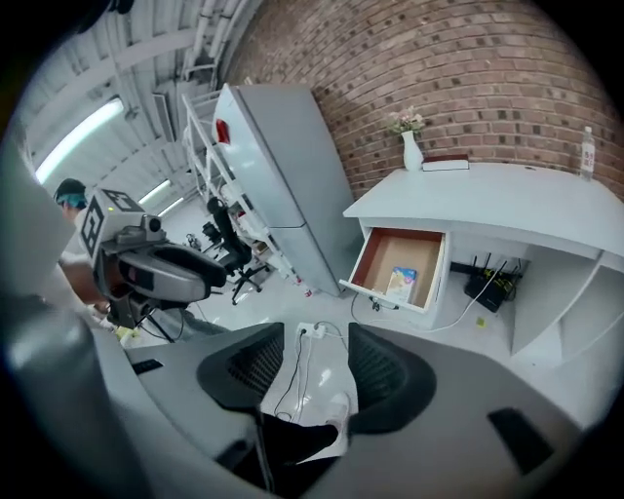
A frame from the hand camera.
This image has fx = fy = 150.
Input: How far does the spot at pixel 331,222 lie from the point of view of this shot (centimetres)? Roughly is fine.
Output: 104 cm.
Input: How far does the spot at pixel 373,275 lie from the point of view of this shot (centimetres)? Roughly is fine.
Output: 65 cm.
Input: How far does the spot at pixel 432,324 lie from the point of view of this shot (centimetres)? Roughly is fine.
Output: 68 cm.
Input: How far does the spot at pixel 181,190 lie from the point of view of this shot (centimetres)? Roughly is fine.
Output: 446 cm.
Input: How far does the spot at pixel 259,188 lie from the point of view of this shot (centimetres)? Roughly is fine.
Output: 91 cm.
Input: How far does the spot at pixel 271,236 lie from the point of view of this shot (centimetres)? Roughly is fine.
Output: 137 cm.
